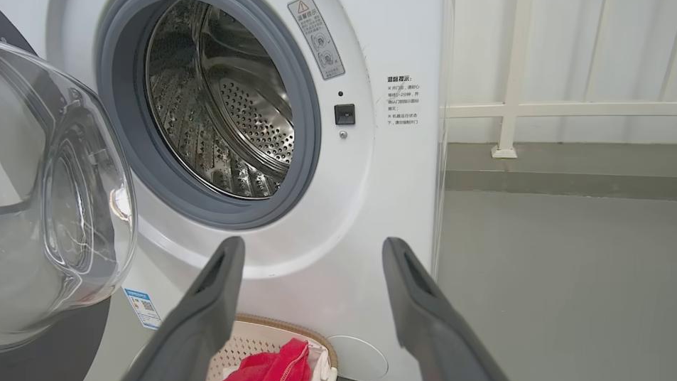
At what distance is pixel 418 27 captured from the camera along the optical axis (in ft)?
1.089

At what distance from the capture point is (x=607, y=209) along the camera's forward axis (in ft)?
3.575

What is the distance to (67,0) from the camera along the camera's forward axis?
0.438 m

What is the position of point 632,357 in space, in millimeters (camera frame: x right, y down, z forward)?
(520, 295, 623)

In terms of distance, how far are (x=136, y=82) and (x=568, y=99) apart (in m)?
1.300

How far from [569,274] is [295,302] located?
26.83 inches

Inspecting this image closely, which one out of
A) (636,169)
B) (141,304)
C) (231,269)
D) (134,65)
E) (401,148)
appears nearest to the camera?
(231,269)

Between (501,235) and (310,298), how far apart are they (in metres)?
0.702

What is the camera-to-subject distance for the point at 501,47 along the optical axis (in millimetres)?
1230

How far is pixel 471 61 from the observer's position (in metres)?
1.275

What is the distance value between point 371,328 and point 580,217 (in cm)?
86.0

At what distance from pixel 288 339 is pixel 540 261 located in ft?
2.216

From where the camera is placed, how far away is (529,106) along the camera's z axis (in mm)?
1233

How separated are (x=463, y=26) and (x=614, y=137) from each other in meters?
0.661

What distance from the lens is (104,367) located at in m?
0.658

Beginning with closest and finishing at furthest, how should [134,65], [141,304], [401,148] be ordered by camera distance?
[401,148], [134,65], [141,304]

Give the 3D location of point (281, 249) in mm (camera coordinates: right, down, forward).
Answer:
(-87, 90, 520)

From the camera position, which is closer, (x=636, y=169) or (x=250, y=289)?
(x=250, y=289)

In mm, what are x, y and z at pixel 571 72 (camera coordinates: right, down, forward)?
(746, -376, 1211)

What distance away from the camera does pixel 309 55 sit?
15.22 inches

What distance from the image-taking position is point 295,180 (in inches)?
17.80
